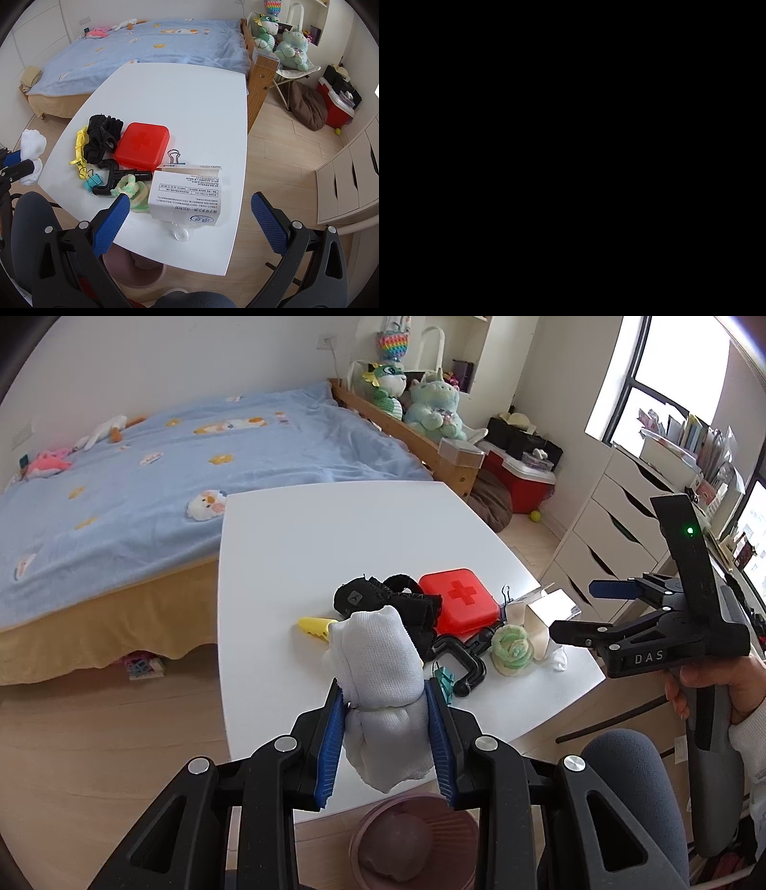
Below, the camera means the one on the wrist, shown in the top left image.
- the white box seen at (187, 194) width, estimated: 6 centimeters
